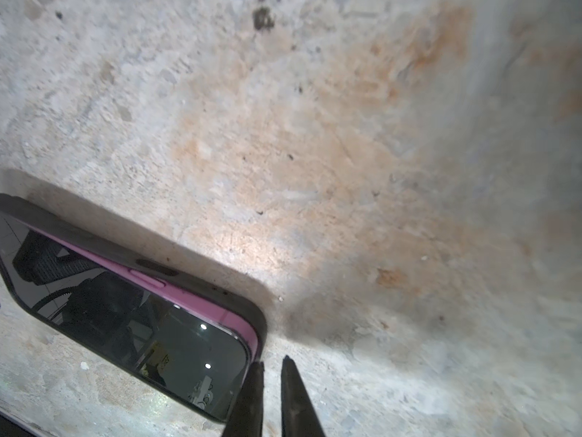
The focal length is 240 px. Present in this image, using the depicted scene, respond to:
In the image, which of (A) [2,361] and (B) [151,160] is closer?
(B) [151,160]

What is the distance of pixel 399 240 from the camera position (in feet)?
0.270

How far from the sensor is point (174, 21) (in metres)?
0.077

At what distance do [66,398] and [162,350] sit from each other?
16.0 cm

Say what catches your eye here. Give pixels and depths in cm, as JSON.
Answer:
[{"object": "black phone case", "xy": [118, 250], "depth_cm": 10.1}]

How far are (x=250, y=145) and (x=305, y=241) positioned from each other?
0.120 ft

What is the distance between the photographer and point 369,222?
8.3cm

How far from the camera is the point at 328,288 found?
0.304 feet

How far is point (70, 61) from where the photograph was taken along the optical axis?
0.087 meters

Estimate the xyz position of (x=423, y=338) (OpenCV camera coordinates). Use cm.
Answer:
(4.7, 4.1, 9.1)

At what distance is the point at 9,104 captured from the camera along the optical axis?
9.9 centimetres

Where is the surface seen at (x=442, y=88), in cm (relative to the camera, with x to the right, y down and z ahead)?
(3.8, -3.1, 6.9)

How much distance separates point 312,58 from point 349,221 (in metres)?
0.047

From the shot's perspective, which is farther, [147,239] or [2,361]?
[2,361]

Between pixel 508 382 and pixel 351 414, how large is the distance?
60 mm

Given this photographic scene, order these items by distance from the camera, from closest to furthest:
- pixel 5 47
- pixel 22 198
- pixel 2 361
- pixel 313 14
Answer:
pixel 313 14 < pixel 5 47 < pixel 22 198 < pixel 2 361

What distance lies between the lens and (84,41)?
0.084 metres

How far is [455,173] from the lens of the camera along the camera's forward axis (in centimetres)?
7.4
